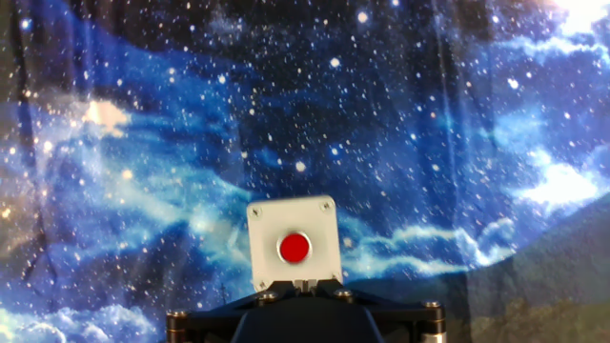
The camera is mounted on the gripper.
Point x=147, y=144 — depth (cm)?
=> It's about 41.2 cm away.
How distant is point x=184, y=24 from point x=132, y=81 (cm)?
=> They're about 7.4 cm apart.
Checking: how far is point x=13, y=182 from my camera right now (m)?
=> Point x=13, y=182 sits about 0.410 m away.
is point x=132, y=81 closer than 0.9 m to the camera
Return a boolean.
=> True
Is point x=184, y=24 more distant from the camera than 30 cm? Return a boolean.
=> True
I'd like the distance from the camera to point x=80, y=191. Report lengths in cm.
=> Estimated at 41.2 cm.
